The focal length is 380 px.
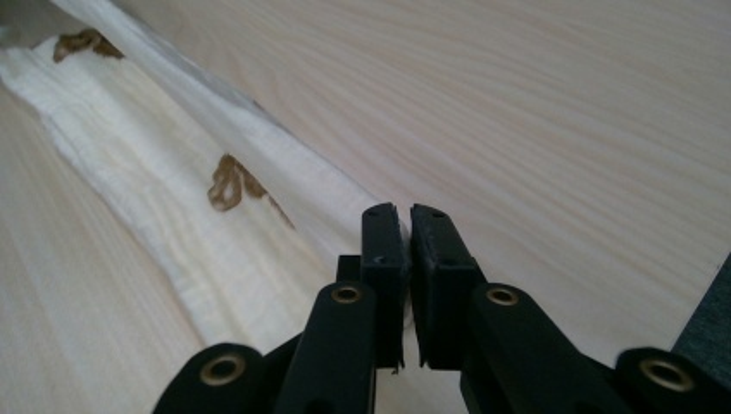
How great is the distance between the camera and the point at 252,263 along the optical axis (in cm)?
16.0

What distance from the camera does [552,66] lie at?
22.1 cm

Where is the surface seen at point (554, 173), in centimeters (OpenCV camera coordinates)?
(9.0, -1.6, 17.8)

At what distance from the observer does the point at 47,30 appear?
276 millimetres

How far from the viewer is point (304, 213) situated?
0.158 meters

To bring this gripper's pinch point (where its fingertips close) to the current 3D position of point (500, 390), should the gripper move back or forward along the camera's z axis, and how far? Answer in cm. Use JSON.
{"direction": "back", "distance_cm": 5.6}

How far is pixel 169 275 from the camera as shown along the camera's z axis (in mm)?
163

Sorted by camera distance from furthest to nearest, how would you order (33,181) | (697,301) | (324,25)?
(324,25) → (33,181) → (697,301)

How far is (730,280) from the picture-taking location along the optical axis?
0.146 m

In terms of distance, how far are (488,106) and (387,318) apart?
0.164 metres

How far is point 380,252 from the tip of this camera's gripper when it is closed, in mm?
34

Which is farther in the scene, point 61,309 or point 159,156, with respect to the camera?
point 159,156

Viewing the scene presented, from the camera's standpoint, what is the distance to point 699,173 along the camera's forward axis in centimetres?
17.4

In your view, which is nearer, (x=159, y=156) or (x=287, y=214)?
(x=287, y=214)

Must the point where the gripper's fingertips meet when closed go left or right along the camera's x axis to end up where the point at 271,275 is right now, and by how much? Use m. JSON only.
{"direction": "left", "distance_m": 0.047}

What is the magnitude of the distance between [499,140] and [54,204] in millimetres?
229

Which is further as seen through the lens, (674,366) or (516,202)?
(516,202)

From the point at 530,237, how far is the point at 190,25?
0.268 meters

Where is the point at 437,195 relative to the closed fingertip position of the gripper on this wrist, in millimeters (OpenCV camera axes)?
(25, -12, 63)

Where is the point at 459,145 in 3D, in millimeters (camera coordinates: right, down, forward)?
(48, -31, 191)

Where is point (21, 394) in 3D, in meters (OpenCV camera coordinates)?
(-0.129, 0.070, 0.141)

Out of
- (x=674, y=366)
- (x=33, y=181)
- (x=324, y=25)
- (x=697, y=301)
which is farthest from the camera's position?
(x=324, y=25)

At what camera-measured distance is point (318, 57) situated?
23.8cm

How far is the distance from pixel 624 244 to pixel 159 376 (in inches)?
7.62

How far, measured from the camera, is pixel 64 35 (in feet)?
0.872

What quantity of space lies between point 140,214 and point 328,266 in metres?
0.099

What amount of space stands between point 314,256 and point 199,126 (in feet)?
0.353
